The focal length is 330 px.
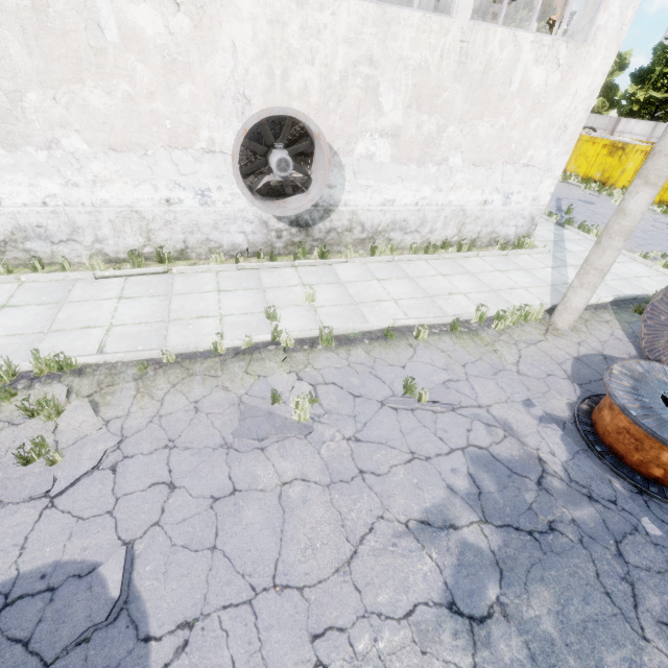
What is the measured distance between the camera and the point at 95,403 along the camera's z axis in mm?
4926

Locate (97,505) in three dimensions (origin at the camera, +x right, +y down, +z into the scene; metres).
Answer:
(-2.71, 1.96, 3.82)

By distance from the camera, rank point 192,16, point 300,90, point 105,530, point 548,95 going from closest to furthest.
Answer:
point 105,530 → point 192,16 → point 300,90 → point 548,95

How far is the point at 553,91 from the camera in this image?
29.3 feet

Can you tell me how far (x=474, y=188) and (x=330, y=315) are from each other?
21.1 ft

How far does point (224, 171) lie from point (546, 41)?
8.42 meters

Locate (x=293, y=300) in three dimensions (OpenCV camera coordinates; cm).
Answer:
(-91, -77, 759)

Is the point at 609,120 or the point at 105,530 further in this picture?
the point at 609,120

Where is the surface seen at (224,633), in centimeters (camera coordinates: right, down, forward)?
(-100, 274, 306)

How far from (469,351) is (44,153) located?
9345 mm

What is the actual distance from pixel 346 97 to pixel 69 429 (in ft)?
27.2

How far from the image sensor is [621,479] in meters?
4.72

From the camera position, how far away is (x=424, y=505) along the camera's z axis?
417 centimetres

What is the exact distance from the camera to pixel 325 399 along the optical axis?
540 centimetres

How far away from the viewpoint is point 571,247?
12.2 m

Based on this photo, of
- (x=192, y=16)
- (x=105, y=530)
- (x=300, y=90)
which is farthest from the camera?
(x=300, y=90)

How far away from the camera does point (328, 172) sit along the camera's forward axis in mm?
7844

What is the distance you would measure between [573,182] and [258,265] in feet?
79.0

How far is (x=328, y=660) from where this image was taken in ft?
9.79

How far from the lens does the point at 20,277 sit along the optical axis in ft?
23.6

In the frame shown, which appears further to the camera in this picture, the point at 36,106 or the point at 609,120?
the point at 609,120

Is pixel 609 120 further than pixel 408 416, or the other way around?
pixel 609 120

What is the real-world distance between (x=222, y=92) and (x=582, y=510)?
9.46 m
